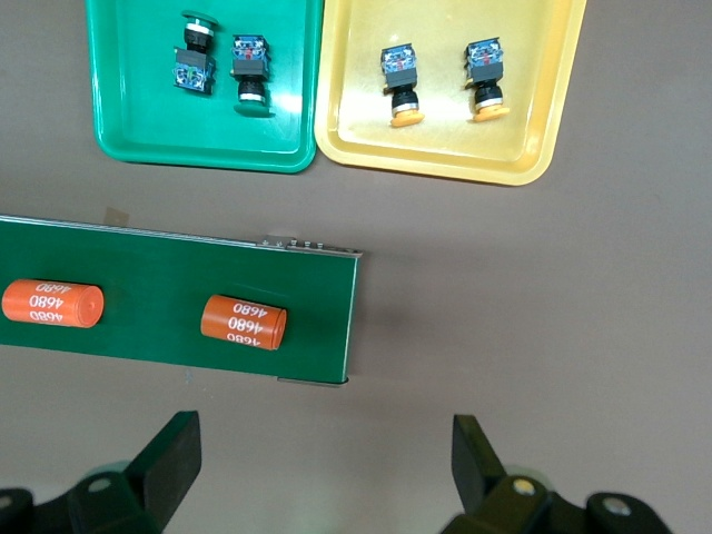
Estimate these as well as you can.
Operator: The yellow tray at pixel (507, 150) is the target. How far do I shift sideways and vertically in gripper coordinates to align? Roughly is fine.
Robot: The gripper should go 7 inches to the right and 6 inches up.
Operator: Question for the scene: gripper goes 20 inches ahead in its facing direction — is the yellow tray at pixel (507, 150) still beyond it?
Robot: No
